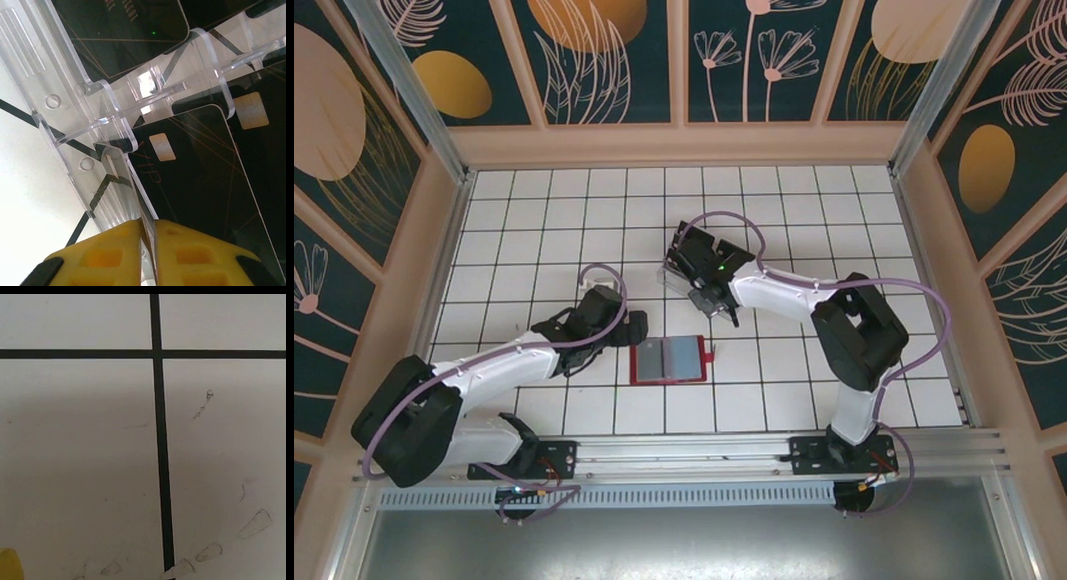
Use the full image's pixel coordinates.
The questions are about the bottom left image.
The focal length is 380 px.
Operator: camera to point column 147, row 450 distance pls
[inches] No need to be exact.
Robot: Approximately 6 inches.
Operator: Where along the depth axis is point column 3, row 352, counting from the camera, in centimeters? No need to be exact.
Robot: Maybe 15 centimeters.
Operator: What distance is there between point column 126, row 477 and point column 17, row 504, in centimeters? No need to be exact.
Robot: Approximately 4 centimeters.
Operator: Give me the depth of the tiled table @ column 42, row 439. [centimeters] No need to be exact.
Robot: It's 15 centimeters away.
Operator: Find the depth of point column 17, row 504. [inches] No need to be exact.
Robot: 6 inches from the camera.
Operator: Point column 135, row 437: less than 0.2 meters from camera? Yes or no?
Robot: Yes.
